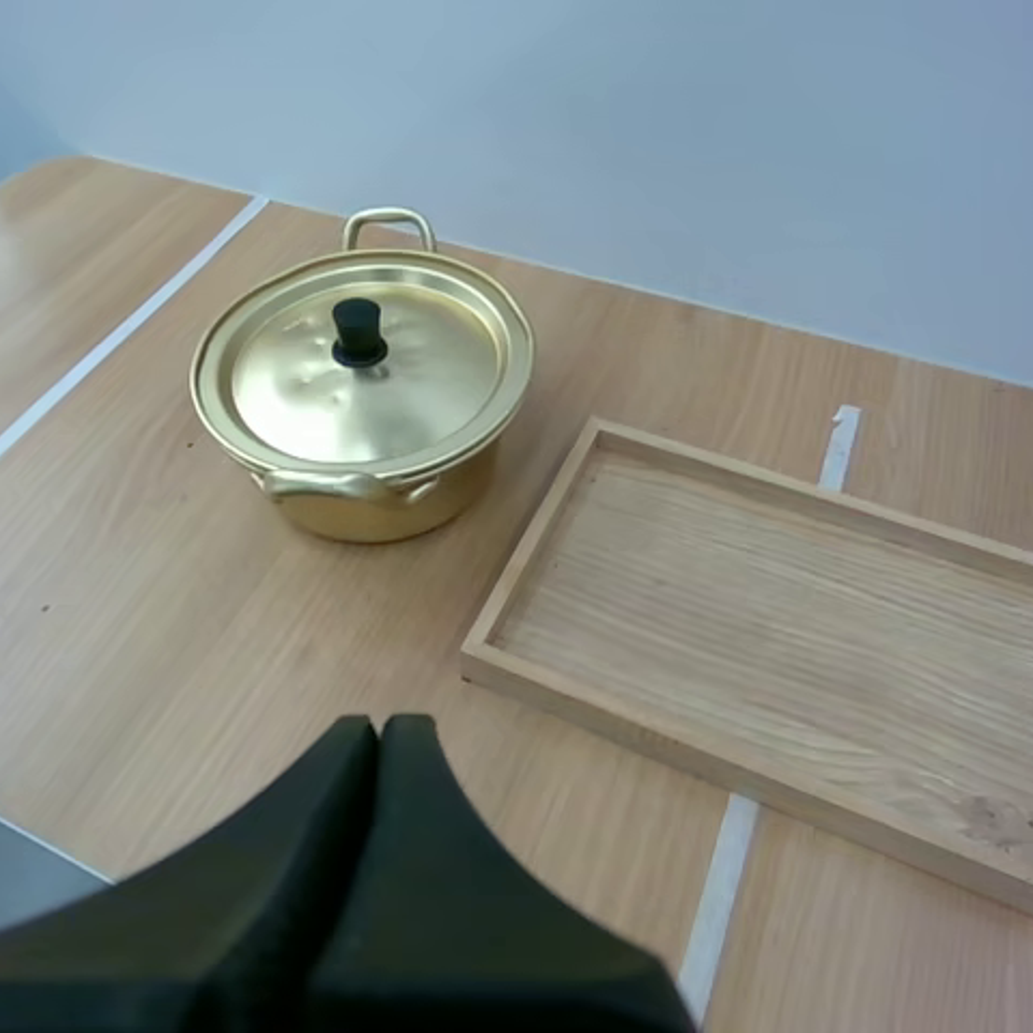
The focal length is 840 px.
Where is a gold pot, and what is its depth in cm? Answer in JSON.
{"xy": [364, 381], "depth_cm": 39.6}
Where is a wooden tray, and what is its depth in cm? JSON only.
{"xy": [898, 678], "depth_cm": 36.6}
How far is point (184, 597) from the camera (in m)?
0.416
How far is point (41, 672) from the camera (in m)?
0.391
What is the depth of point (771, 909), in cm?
31.7
